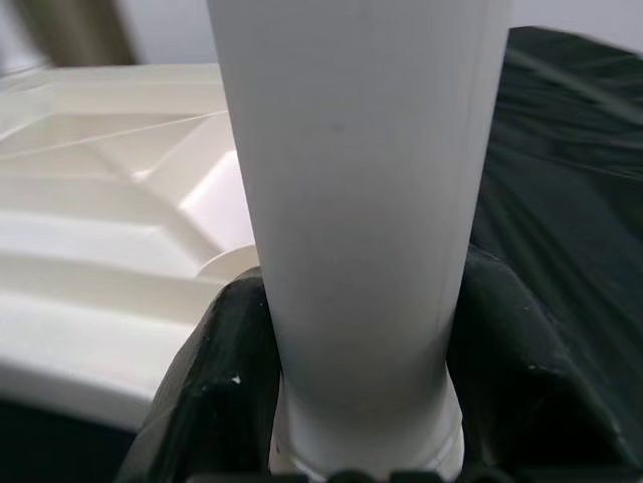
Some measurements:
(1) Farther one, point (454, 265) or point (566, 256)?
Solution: point (566, 256)
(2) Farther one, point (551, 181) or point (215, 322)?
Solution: point (551, 181)
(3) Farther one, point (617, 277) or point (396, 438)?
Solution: point (617, 277)
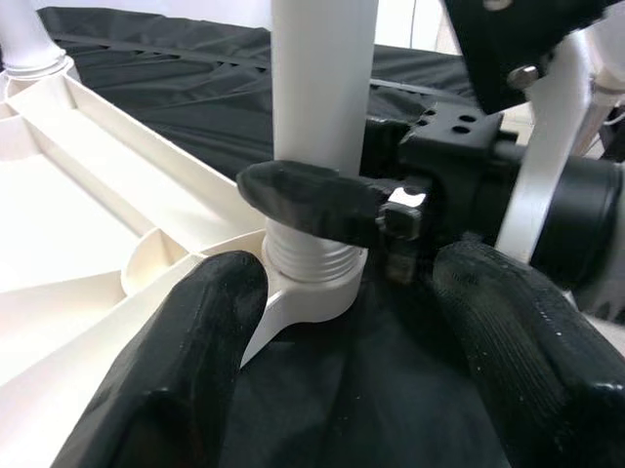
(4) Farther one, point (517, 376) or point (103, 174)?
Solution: point (103, 174)
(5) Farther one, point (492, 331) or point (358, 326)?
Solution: point (358, 326)
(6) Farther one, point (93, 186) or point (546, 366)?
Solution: point (93, 186)
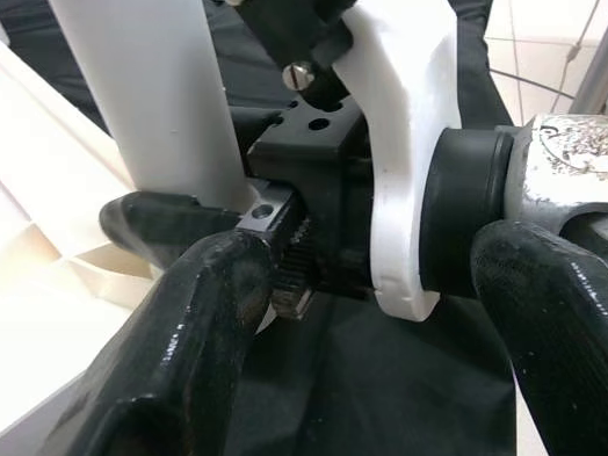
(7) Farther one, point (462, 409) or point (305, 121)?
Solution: point (462, 409)
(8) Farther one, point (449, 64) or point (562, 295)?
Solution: point (449, 64)
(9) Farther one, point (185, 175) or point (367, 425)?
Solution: point (367, 425)
